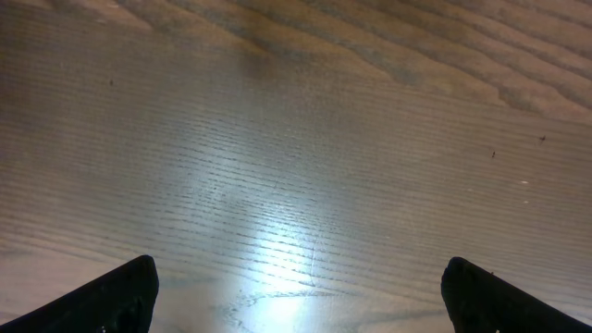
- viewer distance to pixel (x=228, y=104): 0.209 m.
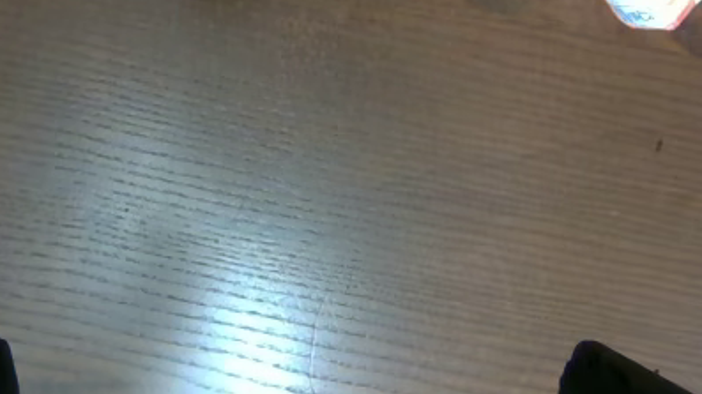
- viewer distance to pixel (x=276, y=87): 0.213 m.
